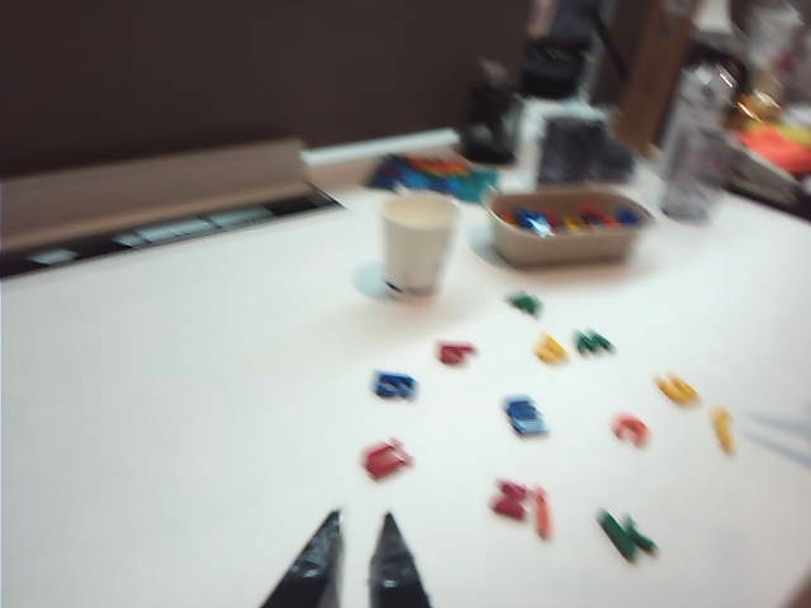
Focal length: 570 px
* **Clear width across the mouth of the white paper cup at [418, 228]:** 6.3 centimeters
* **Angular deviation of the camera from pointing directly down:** 56 degrees
